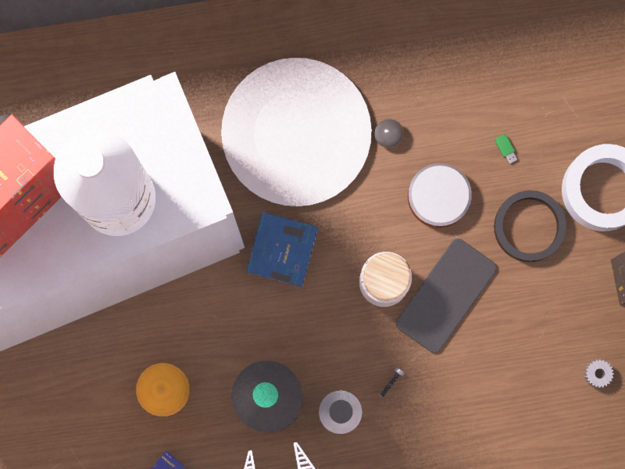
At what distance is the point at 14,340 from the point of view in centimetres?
271.5

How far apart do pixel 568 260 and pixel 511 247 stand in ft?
0.278

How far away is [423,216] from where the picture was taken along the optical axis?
9.062 feet

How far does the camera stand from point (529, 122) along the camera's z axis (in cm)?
281.0

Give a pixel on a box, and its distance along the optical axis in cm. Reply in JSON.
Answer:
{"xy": [282, 249], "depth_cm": 276.5}

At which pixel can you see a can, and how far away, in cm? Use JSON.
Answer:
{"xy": [439, 195], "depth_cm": 276.5}

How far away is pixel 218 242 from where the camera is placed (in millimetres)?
2566

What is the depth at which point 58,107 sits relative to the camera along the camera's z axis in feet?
9.224

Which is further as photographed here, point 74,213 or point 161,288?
point 161,288

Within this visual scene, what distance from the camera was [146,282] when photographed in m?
2.680

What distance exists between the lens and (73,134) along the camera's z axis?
92.94 inches

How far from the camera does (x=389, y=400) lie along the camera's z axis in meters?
2.773

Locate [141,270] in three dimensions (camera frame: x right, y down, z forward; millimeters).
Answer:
(-210, 45, 2526)

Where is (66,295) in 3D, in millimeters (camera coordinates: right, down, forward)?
(-294, 73, 2461)

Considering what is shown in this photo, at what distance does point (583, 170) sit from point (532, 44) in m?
0.196

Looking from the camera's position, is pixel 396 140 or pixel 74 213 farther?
pixel 396 140

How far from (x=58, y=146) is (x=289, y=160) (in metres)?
0.512

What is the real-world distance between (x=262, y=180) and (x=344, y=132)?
0.130 m
